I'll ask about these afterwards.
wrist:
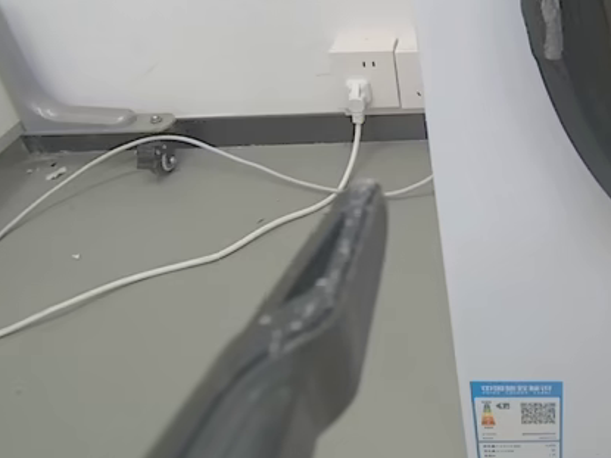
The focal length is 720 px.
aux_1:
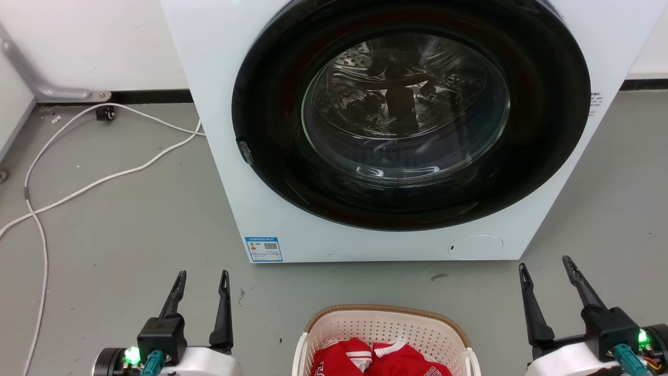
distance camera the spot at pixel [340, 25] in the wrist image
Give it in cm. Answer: 107.3
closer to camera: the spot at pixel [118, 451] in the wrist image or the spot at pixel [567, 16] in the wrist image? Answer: spot at pixel [567, 16] in the wrist image
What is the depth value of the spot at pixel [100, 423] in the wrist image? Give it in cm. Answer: 84.4
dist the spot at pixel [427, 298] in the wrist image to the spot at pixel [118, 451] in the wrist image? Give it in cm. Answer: 33.9
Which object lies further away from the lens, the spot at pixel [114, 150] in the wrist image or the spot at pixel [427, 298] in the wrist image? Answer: spot at pixel [114, 150] in the wrist image
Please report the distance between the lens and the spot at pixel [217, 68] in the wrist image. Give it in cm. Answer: 117.7
